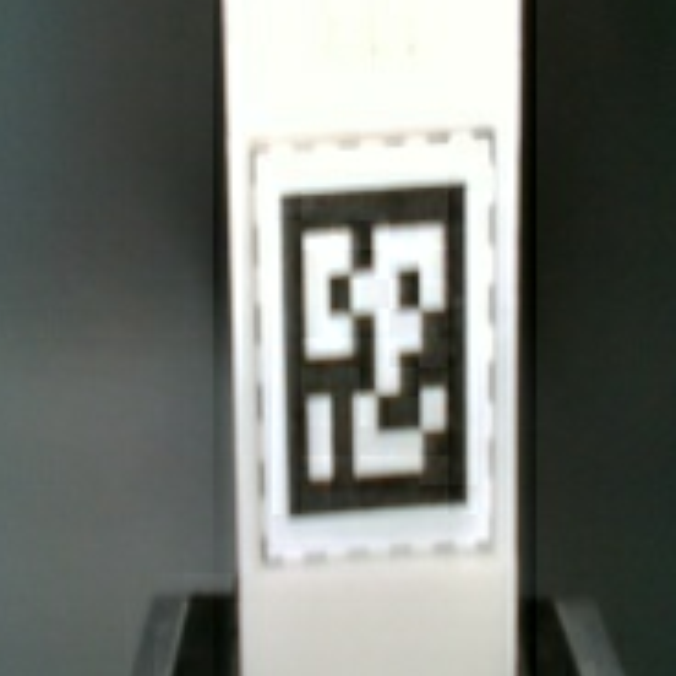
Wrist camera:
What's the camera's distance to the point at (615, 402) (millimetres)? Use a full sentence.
Looking through the camera, the point at (615, 402) is about 119 mm away.
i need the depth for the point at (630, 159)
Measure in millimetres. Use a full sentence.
The z-distance from the camera to the point at (630, 159) is 110 mm.
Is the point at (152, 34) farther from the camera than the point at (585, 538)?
no
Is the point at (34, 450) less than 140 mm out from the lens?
yes
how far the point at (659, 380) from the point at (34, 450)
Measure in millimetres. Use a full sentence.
The distance of the point at (659, 380) from the point at (34, 450) is about 124 mm.
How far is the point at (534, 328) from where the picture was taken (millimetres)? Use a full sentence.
Relative to the camera, the point at (534, 328) sits at a depth of 116 mm.
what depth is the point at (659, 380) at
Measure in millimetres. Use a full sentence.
Relative to the camera, the point at (659, 380) sits at a depth of 119 mm.
